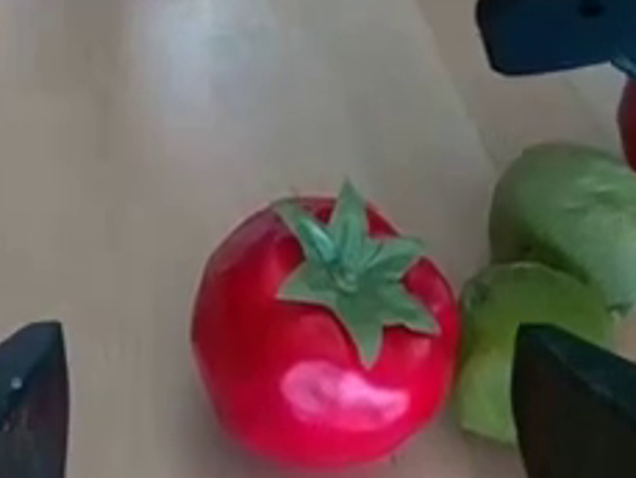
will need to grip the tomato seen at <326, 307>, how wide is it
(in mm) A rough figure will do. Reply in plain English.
The tomato seen at <326, 307> has a width of 65 millimetres.
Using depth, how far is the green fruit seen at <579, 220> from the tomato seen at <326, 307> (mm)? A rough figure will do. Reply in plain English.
The estimated distance from the tomato seen at <326, 307> to the green fruit seen at <579, 220> is 101 millimetres.
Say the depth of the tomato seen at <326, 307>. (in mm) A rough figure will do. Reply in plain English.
The image puts the tomato seen at <326, 307> at a depth of 209 millimetres.
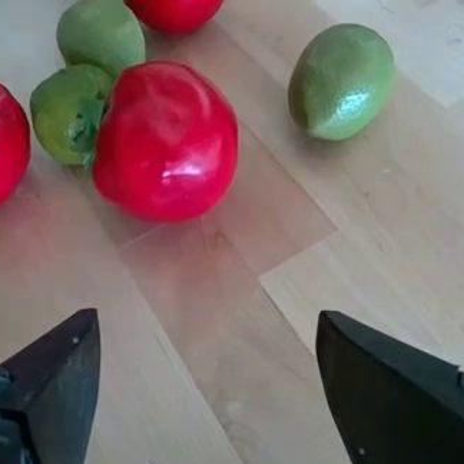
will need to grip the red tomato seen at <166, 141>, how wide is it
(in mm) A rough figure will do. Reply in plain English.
The red tomato seen at <166, 141> has a width of 58 millimetres.
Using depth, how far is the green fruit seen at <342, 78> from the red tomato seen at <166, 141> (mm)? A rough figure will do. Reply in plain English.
The estimated distance from the red tomato seen at <166, 141> to the green fruit seen at <342, 78> is 96 millimetres.
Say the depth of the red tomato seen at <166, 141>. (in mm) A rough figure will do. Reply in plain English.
The image puts the red tomato seen at <166, 141> at a depth of 184 millimetres.
